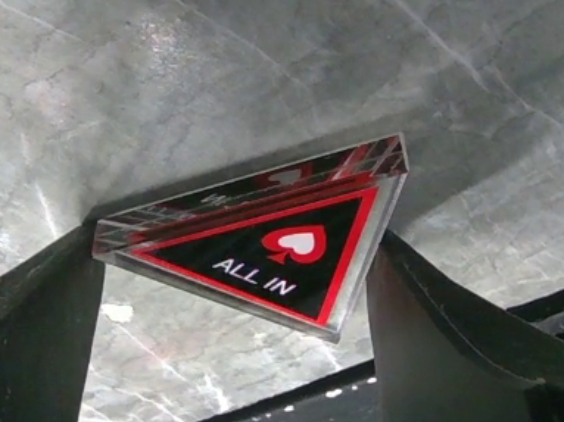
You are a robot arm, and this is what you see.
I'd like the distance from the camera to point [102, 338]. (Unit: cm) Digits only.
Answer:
19.3
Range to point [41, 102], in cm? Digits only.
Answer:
11.6
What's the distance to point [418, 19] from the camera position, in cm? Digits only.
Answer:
10.3
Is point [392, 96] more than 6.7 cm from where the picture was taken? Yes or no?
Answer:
yes
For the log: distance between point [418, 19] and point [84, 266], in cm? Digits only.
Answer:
8.0
